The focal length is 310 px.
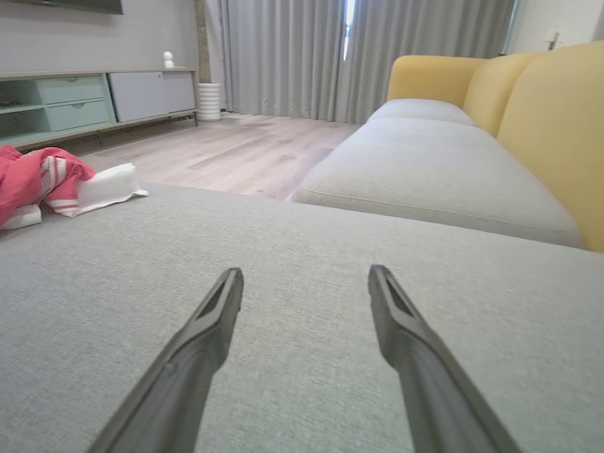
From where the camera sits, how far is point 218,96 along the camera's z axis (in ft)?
10.911

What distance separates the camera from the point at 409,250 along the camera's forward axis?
335 mm

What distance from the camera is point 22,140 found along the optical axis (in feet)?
5.515

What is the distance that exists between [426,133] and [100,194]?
993mm

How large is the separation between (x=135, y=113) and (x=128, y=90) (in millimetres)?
159

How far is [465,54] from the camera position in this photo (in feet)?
10.183

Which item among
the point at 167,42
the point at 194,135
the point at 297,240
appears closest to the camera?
the point at 297,240

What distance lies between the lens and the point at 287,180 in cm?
177.0

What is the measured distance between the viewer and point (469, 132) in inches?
46.87

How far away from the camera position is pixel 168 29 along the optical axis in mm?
2983

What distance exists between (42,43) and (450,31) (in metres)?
3.343

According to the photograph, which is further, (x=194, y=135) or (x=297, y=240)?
(x=194, y=135)

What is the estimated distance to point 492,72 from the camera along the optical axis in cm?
173.9

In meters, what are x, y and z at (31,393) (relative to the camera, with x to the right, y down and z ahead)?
(-0.171, 0.105, 0.181)

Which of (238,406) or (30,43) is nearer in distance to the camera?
(238,406)

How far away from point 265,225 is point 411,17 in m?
3.591

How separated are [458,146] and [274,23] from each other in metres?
3.371

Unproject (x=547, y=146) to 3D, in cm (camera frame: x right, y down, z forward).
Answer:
(67.1, -22.0, 85.1)

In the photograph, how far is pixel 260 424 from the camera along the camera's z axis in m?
0.167

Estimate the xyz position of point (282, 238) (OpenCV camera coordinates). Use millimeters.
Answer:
(-22, 13, 345)

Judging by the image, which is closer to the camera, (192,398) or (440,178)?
(192,398)

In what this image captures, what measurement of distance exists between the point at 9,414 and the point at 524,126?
1.386 m

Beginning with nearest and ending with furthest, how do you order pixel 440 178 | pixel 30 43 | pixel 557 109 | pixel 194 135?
1. pixel 440 178
2. pixel 557 109
3. pixel 30 43
4. pixel 194 135
